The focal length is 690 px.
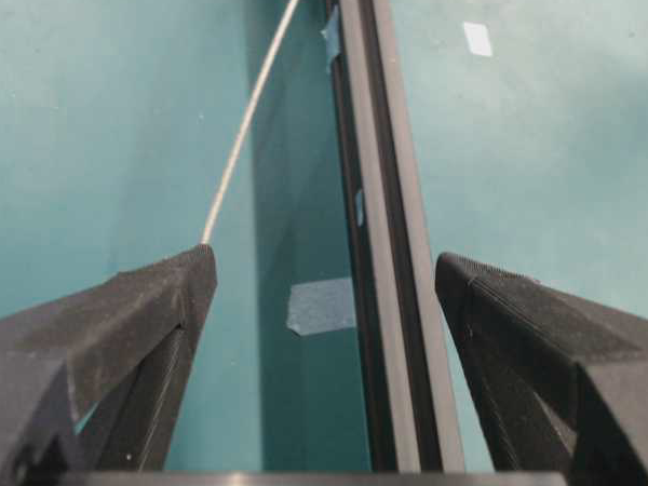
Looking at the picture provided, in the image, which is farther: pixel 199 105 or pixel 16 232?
pixel 199 105

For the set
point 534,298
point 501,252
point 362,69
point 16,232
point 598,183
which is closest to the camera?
point 534,298

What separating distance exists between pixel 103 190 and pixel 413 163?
10.4 centimetres

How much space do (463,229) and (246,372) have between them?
10.2 cm

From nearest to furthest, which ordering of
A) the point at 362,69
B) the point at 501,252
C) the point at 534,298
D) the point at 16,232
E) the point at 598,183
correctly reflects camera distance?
the point at 534,298 → the point at 16,232 → the point at 362,69 → the point at 501,252 → the point at 598,183

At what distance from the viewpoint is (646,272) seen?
0.28 m

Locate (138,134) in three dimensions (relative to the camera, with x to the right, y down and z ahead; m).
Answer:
(-0.066, -0.038, 0.243)

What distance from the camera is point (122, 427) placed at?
0.13 meters

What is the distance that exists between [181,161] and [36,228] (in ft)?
0.18

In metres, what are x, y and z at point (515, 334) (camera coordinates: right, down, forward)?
(0.031, 0.015, 0.112)

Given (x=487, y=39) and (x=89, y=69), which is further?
(x=487, y=39)

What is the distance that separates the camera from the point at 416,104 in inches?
11.21

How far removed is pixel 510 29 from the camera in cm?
32.1

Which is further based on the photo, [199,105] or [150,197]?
[199,105]

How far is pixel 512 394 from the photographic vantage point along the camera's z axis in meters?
0.13

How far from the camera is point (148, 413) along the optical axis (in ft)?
0.44

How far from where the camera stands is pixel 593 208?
0.939ft

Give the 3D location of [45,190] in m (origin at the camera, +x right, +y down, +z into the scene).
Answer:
(-0.091, -0.017, 0.224)

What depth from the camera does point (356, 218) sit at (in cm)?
22.3

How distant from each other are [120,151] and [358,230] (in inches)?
3.46

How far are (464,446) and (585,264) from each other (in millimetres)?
95

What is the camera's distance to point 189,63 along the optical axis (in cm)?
26.2

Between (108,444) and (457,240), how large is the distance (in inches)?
6.58
